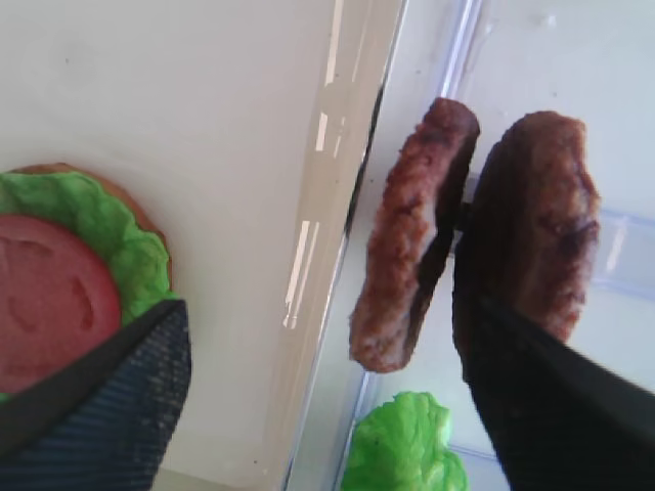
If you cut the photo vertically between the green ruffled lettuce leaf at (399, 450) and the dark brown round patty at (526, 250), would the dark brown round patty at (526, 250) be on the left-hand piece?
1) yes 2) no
2
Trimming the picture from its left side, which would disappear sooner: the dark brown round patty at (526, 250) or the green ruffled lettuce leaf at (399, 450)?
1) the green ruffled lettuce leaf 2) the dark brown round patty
1
